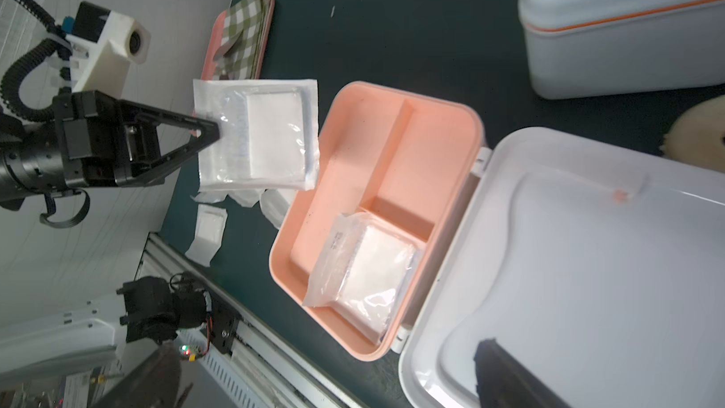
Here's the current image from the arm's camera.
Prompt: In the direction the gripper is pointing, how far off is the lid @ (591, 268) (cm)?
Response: Roughly 10.2 centimetres ahead of the tips.

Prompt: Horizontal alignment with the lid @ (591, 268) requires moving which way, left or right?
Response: Right, no doubt.

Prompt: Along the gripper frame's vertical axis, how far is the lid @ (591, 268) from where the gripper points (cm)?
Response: It's 4.8 centimetres down.

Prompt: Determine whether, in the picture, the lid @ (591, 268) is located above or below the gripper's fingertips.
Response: In the picture, the lid @ (591, 268) is above the gripper's fingertips.

